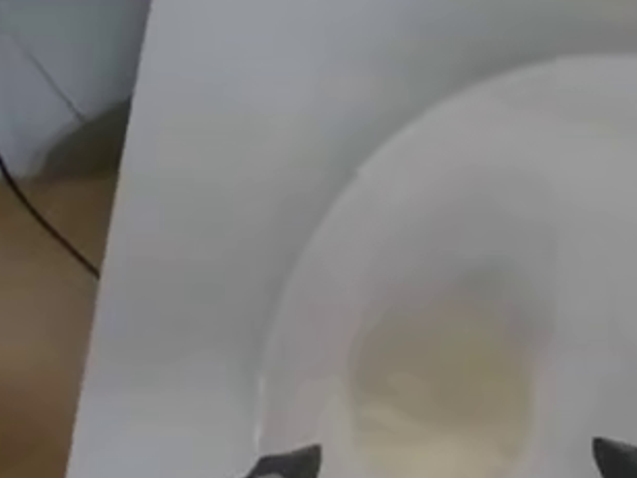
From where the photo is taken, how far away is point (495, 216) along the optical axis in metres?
0.291

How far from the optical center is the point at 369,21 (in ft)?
1.002

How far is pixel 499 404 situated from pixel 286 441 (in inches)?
3.73

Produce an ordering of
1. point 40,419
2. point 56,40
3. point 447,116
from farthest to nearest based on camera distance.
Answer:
point 40,419, point 56,40, point 447,116

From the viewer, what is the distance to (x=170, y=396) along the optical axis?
30.0 centimetres

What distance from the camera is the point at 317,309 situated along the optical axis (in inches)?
11.27

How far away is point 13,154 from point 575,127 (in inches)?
28.30

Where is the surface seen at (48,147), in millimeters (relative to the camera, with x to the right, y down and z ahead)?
(-304, -102, 852)

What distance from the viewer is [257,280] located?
0.301 m

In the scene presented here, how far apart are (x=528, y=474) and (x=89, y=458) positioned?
0.191 metres

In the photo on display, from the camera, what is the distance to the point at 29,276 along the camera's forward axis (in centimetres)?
102.6

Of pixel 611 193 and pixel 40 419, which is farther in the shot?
pixel 40 419

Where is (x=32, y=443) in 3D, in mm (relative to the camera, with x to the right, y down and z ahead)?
(-406, 296, 1028)

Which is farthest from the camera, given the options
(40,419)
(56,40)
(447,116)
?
(40,419)

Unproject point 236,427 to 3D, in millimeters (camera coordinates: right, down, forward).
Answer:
(-35, 82, 299)

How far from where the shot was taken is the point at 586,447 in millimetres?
291

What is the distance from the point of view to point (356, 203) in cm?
28.4

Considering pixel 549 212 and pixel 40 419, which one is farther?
pixel 40 419

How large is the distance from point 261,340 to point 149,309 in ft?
0.158

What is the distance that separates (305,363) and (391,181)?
84 millimetres

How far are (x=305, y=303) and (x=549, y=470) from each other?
5.30 inches

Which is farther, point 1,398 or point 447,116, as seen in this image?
point 1,398

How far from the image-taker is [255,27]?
0.306 metres
